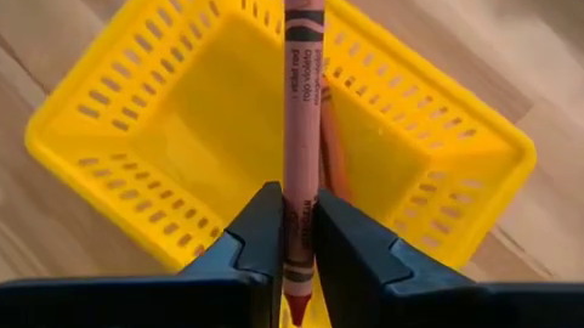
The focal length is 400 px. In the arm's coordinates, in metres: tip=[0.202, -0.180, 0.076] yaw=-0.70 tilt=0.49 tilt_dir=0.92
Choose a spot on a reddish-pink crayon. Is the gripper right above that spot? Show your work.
Reddish-pink crayon: at (301, 99)
Where the gripper would land: (296, 195)
Gap right in the picture: about -0.004 m
Gap up in the picture: about 0.023 m
Picture right, in the arm's axes = (cos(yaw), sin(yaw)) = (cos(-0.70), sin(-0.70)) = (0.765, -0.644)
Picture up, in the arm's axes = (-sin(yaw), cos(yaw)) = (0.644, 0.765)
Move = gap right * picture right + gap up * picture up = -0.004 * (0.765, -0.644) + 0.023 * (0.644, 0.765) = (0.012, 0.020) m
Goal = tip + move = (0.202, -0.180) + (0.012, 0.020) = (0.214, -0.160) m
Distance to move = sqrt(0.012^2 + 0.020^2) = 0.023 m
Lined up (within 0.02 m)? 0.023 >= 0.02, so no
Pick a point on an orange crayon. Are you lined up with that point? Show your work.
Orange crayon: at (334, 160)
Where the gripper would land: (296, 195)
Gap right in the picture: about 0.018 m
Gap up in the picture: about 0.016 m
Picture right, in the arm's axes = (cos(yaw), sin(yaw)) = (cos(-0.70), sin(-0.70)) = (0.765, -0.644)
Picture up, in the arm's axes = (-sin(yaw), cos(yaw)) = (0.644, 0.765)
Move = gap right * picture right + gap up * picture up = 0.018 * (0.765, -0.644) + 0.016 * (0.644, 0.765) = (0.024, 0.001) m
Goal = tip + move = (0.202, -0.180) + (0.024, 0.001) = (0.226, -0.179) m
Distance to move = sqrt(0.024^2 + 0.001^2) = 0.024 m
Lined up (within 0.02 m)? 0.024 >= 0.02, so no
